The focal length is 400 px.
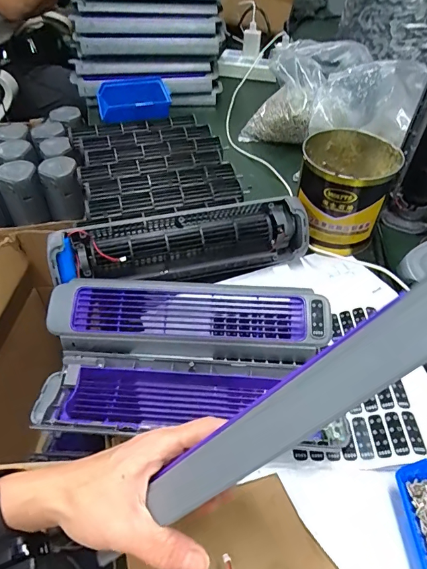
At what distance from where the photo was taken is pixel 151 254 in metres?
0.480

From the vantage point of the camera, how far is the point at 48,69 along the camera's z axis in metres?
0.952

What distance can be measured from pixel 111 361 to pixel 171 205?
24.0 cm

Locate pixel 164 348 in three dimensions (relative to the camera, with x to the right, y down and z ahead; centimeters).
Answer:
(-5.2, 6.8, 41.9)

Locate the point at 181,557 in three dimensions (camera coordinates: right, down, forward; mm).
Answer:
(-18, 155, 226)

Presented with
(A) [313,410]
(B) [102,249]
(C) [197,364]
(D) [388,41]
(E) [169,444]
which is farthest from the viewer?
(D) [388,41]

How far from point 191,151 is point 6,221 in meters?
0.440

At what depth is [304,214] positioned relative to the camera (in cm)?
49.0

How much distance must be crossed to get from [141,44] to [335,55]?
13.92 inches

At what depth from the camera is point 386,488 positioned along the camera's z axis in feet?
1.126

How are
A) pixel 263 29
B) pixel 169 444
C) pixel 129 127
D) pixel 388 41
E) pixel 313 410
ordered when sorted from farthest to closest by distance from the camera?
pixel 263 29 → pixel 388 41 → pixel 129 127 → pixel 169 444 → pixel 313 410

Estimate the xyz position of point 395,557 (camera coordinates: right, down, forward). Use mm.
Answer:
(144, 217, 315)

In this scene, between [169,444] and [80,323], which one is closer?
[169,444]

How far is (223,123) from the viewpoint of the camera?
0.792 meters

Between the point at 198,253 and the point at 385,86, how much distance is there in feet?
1.075

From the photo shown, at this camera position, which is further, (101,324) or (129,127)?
(129,127)

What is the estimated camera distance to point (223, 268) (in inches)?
19.67

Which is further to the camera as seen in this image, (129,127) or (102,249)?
(129,127)

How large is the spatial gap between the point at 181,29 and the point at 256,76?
0.183 meters

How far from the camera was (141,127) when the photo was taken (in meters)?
0.670

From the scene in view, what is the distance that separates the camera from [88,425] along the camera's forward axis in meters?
0.364

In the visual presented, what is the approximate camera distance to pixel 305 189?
513 millimetres

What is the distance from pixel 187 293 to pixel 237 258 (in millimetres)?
100
